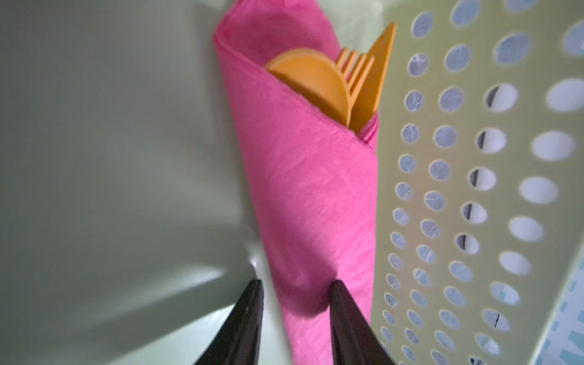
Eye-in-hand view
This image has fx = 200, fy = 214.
Is the paper napkin at pixel <303, 189> less than 20cm from the camera? Reply YES or NO. Answer: YES.
Measure the straight-line distance from the spoon at pixel <311, 82> to the paper napkin at pixel <303, 189>. (Unit: centimeters) Answer: 3.5
I want to know how far the spoon at pixel <311, 82> is from the camera. (Unit: centimeters) Answer: 6.9
